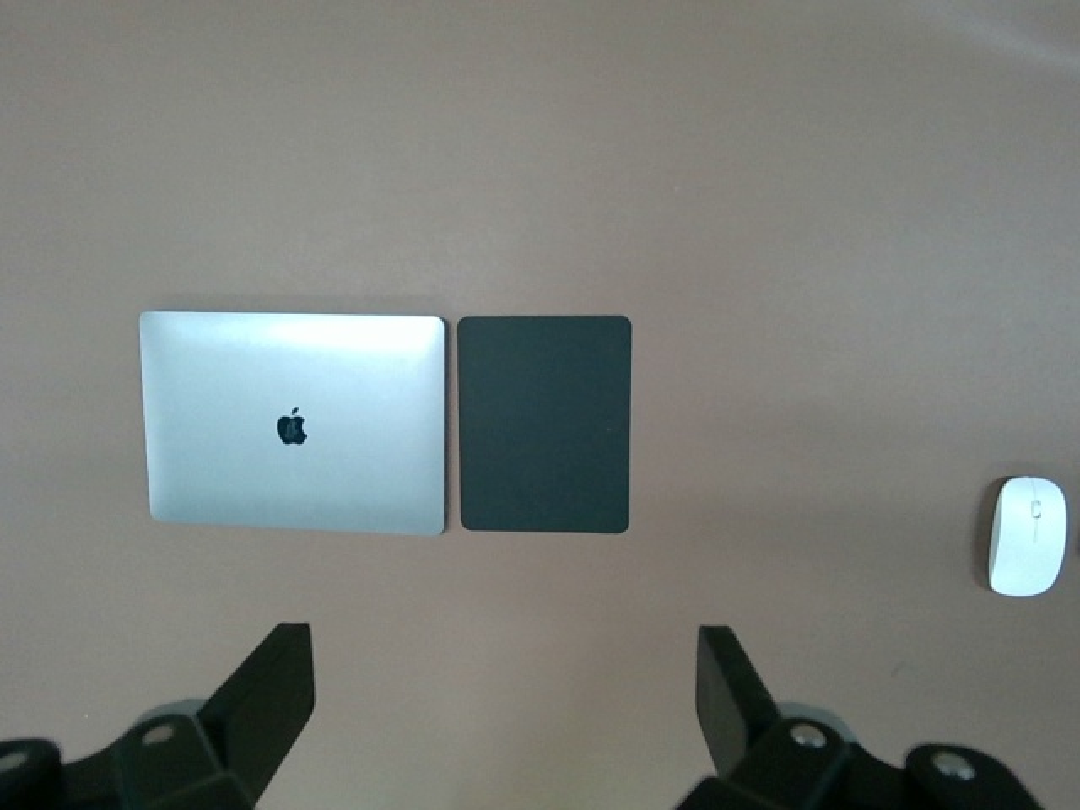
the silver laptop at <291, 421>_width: 0.209 m
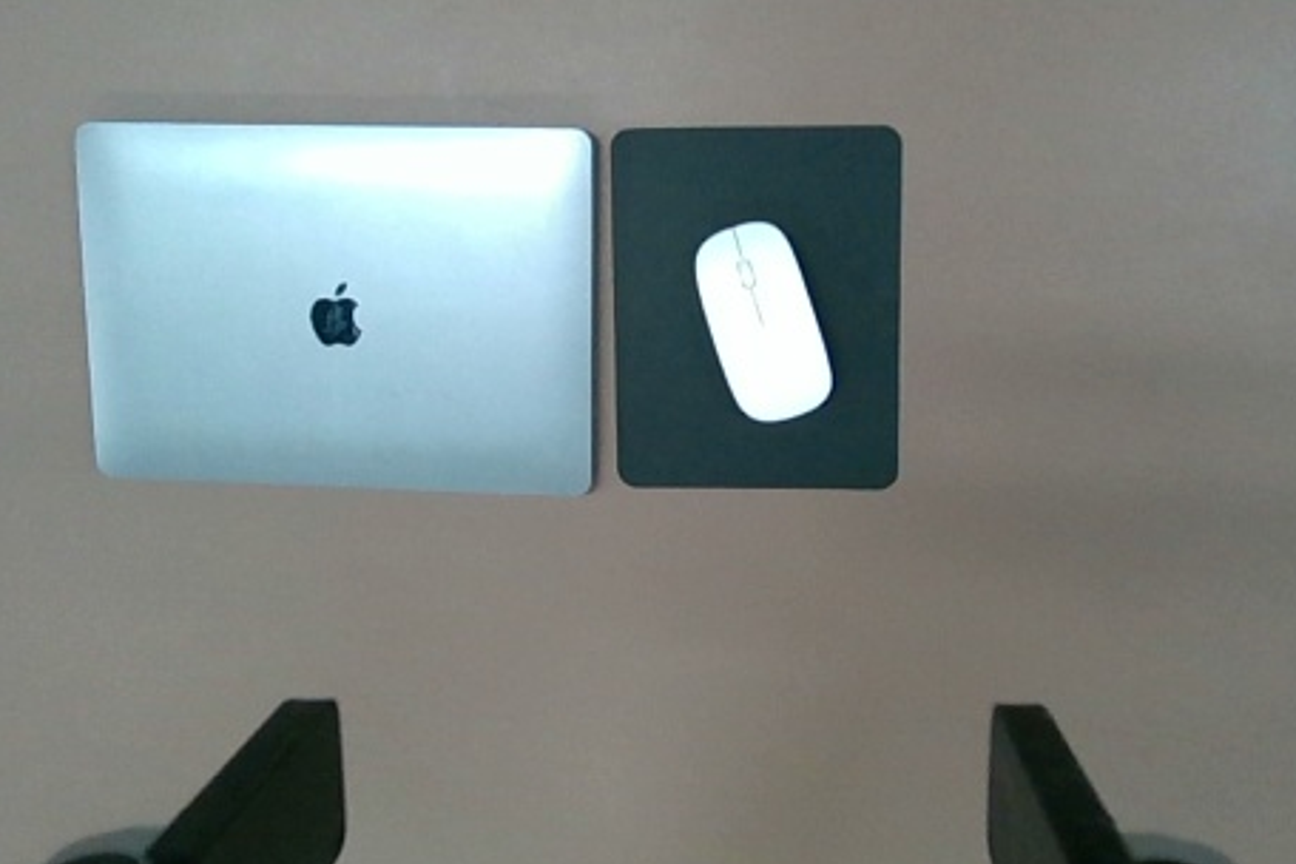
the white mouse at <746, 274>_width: 0.056 m
